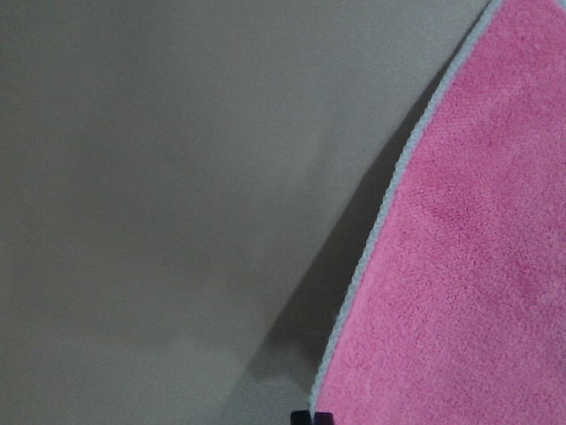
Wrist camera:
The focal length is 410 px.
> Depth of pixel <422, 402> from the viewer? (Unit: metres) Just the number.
0.196
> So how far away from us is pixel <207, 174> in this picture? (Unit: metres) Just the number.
0.178
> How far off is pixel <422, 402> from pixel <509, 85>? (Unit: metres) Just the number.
0.164
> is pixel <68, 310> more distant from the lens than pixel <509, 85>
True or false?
false
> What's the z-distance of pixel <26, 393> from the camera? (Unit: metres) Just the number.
0.167
